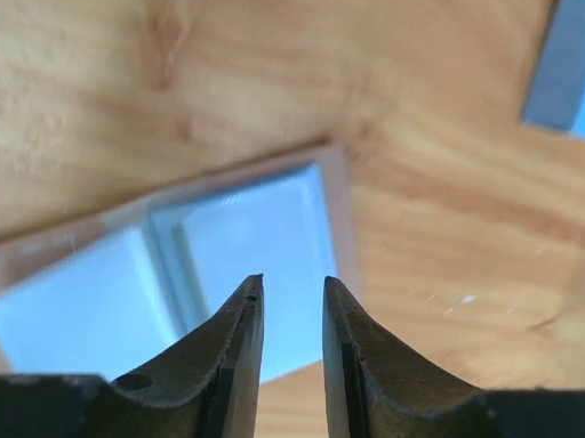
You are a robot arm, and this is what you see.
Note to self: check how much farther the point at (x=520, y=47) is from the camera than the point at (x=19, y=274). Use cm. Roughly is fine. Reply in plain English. My estimate is 5 cm.
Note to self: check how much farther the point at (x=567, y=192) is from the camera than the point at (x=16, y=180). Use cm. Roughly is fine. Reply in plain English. My estimate is 11 cm.
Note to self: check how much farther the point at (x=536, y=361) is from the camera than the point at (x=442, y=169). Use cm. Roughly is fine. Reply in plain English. My estimate is 9 cm.
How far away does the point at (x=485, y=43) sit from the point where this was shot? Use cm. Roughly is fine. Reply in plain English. Roughly 23 cm.
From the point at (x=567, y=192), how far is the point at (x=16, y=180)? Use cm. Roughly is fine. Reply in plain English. Best guess: 28 cm.
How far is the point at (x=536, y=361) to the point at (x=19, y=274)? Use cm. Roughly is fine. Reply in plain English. I get 31 cm.
